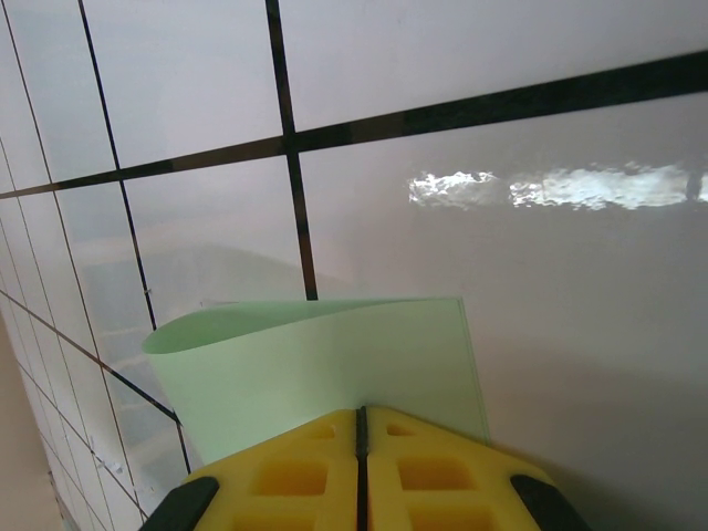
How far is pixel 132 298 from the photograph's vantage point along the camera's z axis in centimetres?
18.2

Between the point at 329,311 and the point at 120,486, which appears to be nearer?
the point at 329,311

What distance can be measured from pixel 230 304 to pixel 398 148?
74 mm

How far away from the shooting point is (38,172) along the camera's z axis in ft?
0.785

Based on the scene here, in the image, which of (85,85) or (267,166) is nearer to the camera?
(267,166)

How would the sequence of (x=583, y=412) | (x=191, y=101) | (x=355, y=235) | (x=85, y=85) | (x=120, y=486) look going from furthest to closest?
(x=120, y=486) > (x=85, y=85) > (x=191, y=101) > (x=355, y=235) > (x=583, y=412)

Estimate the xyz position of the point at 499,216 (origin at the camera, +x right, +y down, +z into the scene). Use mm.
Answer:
(21, -8, 62)

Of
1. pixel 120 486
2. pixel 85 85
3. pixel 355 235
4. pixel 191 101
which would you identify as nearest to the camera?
pixel 355 235

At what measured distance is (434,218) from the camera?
0.070m

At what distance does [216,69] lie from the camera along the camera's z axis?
0.101m

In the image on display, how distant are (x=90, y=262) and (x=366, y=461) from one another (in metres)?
0.195

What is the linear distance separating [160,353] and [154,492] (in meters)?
0.163

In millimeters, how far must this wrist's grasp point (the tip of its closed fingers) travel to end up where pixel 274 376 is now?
25

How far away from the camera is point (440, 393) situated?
0.256 ft

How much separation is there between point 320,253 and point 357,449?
0.129 ft

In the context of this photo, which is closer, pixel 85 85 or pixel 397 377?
pixel 397 377

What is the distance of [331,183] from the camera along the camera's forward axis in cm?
8.4

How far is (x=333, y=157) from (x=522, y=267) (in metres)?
0.040

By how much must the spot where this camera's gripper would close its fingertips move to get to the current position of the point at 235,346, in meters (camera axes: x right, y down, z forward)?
(-0.031, -0.016, 0.014)

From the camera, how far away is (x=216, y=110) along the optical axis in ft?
0.344

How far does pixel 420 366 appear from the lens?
0.079 m

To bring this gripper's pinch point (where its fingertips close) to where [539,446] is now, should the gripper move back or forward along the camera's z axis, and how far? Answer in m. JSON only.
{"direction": "back", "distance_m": 0.026}

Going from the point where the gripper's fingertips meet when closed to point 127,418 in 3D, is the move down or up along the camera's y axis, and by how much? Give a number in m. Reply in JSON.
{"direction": "down", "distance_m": 0.047}

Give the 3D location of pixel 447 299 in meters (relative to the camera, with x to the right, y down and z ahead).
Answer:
(0.016, 0.005, 0.072)

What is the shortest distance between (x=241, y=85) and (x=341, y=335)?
5.9cm

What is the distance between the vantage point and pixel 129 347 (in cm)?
20.2

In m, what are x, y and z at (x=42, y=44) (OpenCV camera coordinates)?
(-0.129, -0.094, 0.180)
